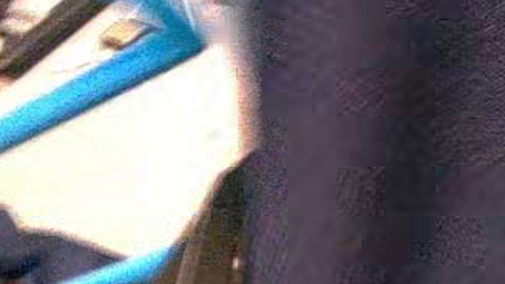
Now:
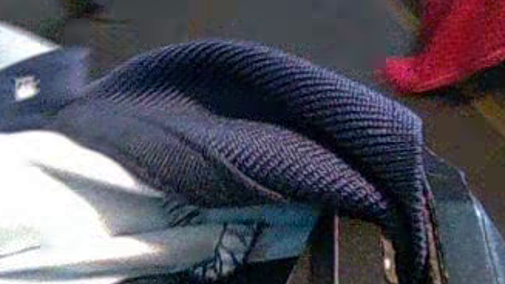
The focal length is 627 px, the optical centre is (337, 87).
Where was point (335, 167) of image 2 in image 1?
moved
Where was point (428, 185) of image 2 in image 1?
on the gripper
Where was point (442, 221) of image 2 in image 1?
on the gripper
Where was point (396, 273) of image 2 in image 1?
on the gripper
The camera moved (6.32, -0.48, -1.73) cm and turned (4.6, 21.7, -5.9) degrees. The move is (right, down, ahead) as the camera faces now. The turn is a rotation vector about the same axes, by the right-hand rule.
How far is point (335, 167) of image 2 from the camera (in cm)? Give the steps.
In image 1: it moved, so can't triangulate
Depth ≈ 7.8 cm
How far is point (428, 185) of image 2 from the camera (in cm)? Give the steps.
In image 1: it moves with the camera, so can't triangulate
Depth ≈ 8.5 cm
